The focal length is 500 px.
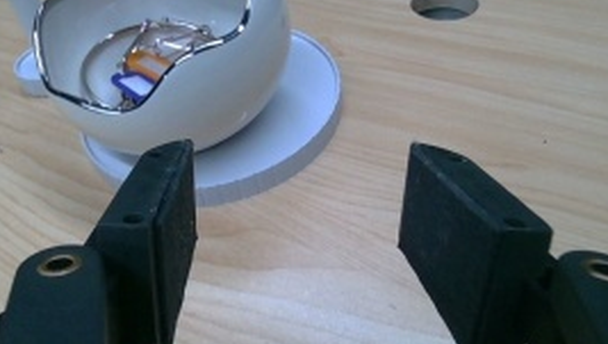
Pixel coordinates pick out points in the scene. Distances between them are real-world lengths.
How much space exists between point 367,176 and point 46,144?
21.0cm

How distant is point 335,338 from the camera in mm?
213

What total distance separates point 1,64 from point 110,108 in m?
0.245

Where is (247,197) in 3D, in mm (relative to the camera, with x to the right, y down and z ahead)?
(-31, 14, 269)

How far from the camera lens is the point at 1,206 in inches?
11.01

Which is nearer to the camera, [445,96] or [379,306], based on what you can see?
[379,306]

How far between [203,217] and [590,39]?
0.278 meters

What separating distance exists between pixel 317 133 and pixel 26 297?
228 millimetres

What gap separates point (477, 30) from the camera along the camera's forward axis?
36.0 cm

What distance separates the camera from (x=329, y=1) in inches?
16.02

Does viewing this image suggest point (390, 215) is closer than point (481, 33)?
Yes

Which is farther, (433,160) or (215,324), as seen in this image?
(215,324)

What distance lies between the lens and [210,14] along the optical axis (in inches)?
12.13

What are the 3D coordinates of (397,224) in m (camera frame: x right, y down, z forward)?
(0.045, 0.026, 0.250)

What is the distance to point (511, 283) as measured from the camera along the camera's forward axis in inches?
3.05

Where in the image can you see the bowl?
(165, 51)

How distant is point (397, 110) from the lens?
0.309 meters

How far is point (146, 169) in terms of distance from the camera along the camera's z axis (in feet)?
0.293
